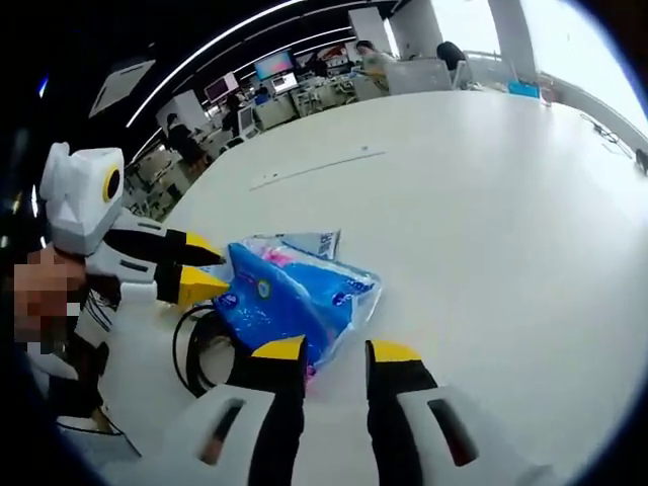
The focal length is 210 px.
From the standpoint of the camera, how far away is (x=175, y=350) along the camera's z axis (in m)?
0.175

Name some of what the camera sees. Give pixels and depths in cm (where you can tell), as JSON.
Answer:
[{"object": "black cable", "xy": [197, 344]}, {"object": "blue tissue pack", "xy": [294, 299], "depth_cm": 15.0}]

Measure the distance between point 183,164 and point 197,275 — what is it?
427.0 cm

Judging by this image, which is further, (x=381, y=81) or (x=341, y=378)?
(x=381, y=81)

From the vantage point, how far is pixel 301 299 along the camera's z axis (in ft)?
0.484

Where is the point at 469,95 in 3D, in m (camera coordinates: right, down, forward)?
(0.547, -0.609, 0.571)

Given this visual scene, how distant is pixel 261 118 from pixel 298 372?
4.937m

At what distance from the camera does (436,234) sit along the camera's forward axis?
0.693 feet

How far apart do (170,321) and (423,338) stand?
34.4 cm

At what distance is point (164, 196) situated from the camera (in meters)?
3.528

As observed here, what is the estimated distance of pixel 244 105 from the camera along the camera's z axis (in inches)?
92.50

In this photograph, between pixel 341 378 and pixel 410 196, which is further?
pixel 410 196

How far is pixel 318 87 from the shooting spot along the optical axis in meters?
2.545

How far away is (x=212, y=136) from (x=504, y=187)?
372.2 cm

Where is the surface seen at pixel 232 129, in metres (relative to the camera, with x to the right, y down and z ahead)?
(-1.389, -1.605, 2.373)

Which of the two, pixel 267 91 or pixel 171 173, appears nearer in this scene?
pixel 171 173

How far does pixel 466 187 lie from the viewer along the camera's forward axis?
9.54 inches

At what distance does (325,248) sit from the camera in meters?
0.223
